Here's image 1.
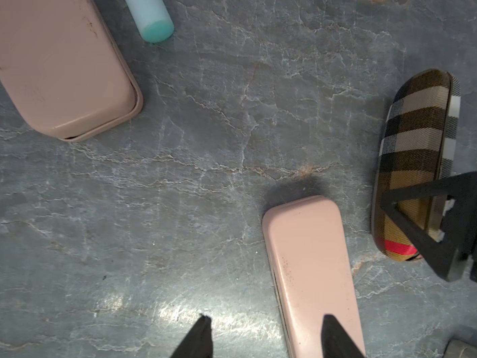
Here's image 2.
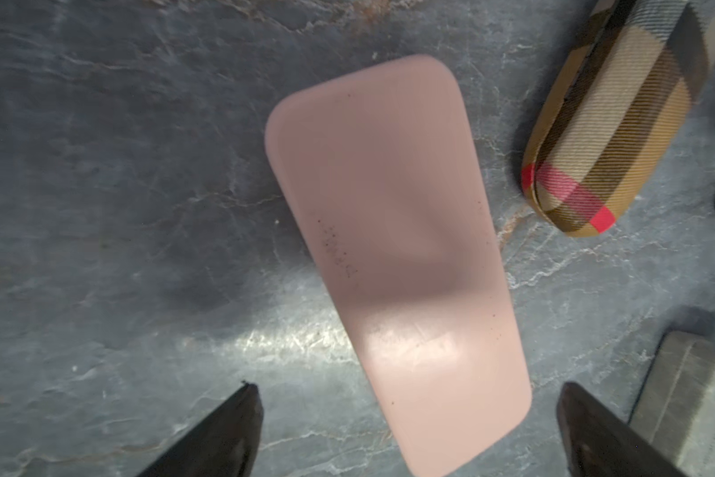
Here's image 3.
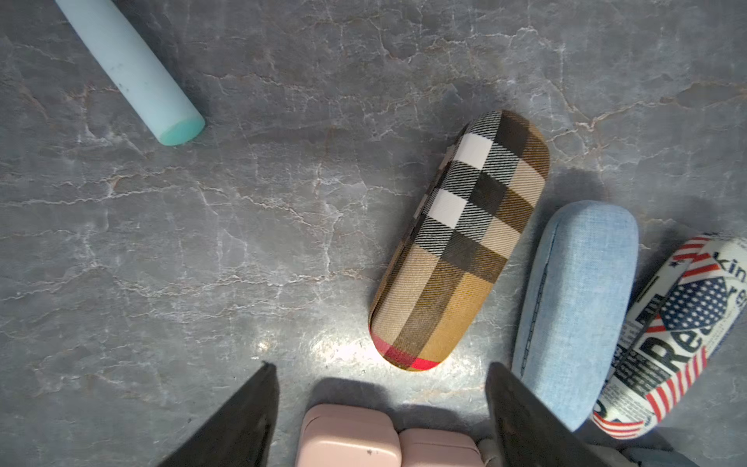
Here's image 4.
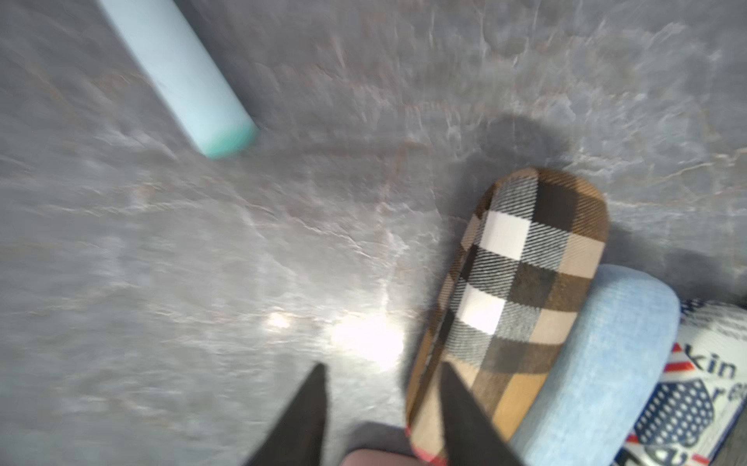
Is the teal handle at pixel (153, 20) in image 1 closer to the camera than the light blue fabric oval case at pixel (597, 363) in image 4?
no
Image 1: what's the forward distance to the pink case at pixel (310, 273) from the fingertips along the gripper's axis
approximately 8.6cm
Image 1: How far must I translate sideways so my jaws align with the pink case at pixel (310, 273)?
right by 4.2cm
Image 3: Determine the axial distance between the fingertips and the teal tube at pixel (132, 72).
approximately 8.7cm
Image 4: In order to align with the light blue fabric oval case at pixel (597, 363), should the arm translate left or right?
right
